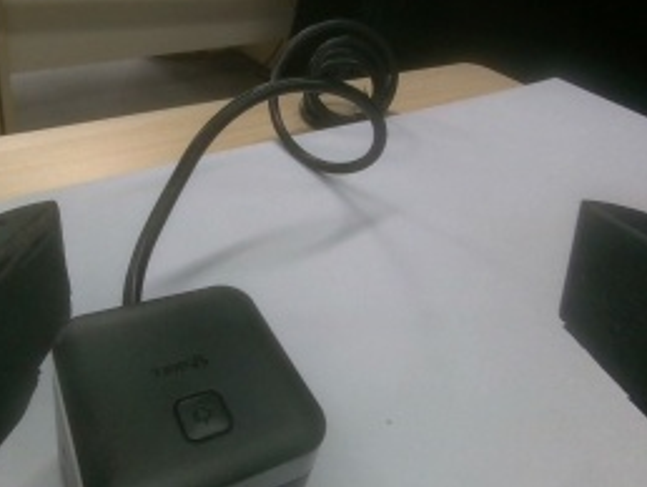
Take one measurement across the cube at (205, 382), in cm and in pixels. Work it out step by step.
Real size ≈ 6.4 cm
Edge pixels: (56, 382), (304, 382)
Size in the image = 304 - 56 = 248 px
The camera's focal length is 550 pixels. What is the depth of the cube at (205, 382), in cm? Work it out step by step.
Distance from the camera = focal length × real size / size in the image = 550 × 6.4 / 248 = 14.2 cm
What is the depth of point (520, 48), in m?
1.025
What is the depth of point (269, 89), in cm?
23.6
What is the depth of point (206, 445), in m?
0.126
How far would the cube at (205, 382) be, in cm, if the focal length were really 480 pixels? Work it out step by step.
Distance from the camera = focal length × real size / size in the image = 480 × 6.4 / 248 = 12.4 cm
